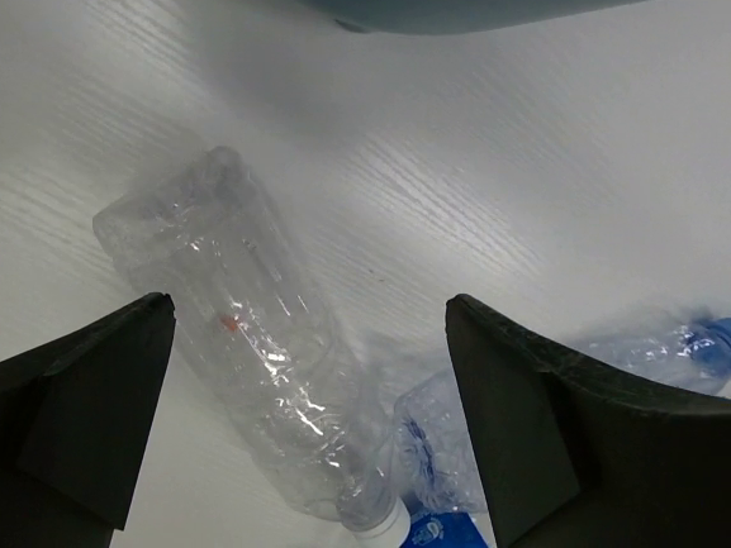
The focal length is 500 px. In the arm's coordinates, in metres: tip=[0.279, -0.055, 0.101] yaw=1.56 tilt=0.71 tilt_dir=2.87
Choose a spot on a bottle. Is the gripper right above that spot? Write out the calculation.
Bottle: pixel (200, 238)
Spot straight below the gripper: (276, 248)
Gap right in the picture ≈ -0.034 m
Gap up in the picture ≈ 0.006 m
Picture right, in the arm's axes = (cos(yaw), sin(yaw)) = (cos(1.56), sin(1.56)) = (0.011, 1.000)
Picture up, in the arm's axes = (-sin(yaw), cos(yaw)) = (-1.000, 0.011)
Move = gap right × picture right + gap up × picture up = -0.034 × (0.011, 1.000) + 0.006 × (-1.000, 0.011) = (-0.006, -0.034) m
Target = tip + move = (0.279, -0.055) + (-0.006, -0.034) = (0.273, -0.089) m
Length of the move = √((-0.006)² + (-0.034)²) = 0.035 m
Lined up (within 0.02 m)? 0.035 ≥ 0.02, so no
